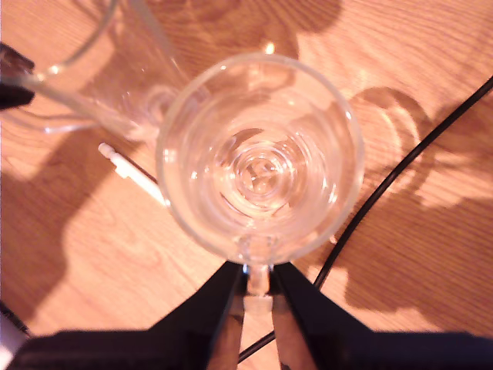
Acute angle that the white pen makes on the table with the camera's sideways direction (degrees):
38°
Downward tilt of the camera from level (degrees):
72°
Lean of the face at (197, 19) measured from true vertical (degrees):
90°
